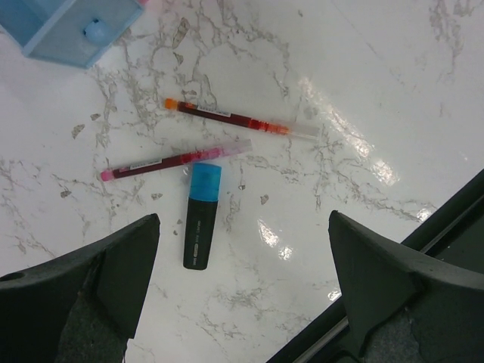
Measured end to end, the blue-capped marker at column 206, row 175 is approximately ten centimetres.
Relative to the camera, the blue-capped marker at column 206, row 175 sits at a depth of twenty-seven centimetres.
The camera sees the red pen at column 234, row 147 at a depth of twenty-seven centimetres.
